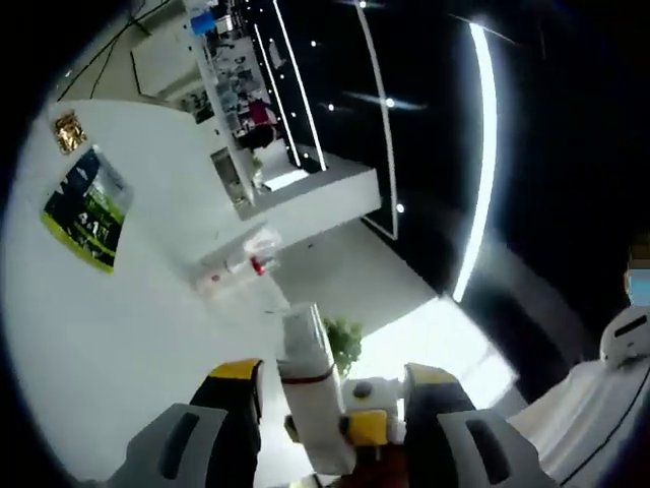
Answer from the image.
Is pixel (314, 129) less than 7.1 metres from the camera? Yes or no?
Yes.
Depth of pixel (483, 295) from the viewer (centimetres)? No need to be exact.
Depth: 236 centimetres.
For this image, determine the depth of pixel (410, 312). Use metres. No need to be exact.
It's about 2.78 metres away.
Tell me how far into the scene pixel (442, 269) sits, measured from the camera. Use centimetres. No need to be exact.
Roughly 298 centimetres from the viewpoint.
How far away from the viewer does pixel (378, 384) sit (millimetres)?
Its depth is about 221 millimetres.
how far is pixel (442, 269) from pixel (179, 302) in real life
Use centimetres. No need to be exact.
About 329 centimetres, straight-line.
